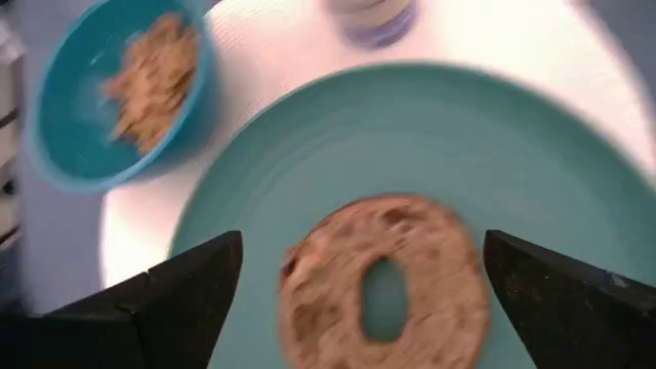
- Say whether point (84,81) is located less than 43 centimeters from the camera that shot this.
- Yes.
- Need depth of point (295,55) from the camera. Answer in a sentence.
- I'd say 25.0 centimeters.
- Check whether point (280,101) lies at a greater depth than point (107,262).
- No.
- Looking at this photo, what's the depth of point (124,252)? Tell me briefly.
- 25.9 centimeters, roughly.
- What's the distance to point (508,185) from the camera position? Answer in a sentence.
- It's roughly 17.1 centimeters from the lens.
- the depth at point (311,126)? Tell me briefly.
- About 20.5 centimeters.
